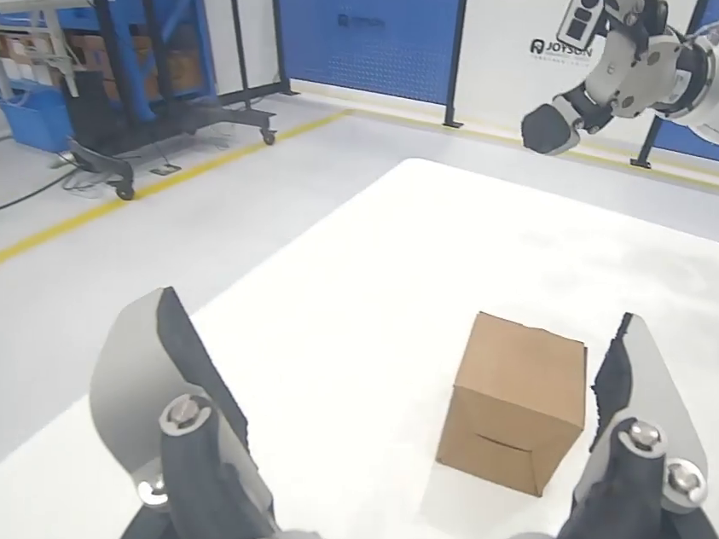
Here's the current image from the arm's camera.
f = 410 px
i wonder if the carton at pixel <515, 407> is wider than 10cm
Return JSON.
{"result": false}
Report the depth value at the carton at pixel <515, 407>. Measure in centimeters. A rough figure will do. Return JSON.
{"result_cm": 23}
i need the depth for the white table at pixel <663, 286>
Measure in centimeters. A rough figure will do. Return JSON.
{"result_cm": 53}
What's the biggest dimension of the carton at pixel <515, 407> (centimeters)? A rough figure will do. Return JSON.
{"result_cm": 11}
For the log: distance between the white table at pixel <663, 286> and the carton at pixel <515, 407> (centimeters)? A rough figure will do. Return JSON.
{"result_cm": 41}
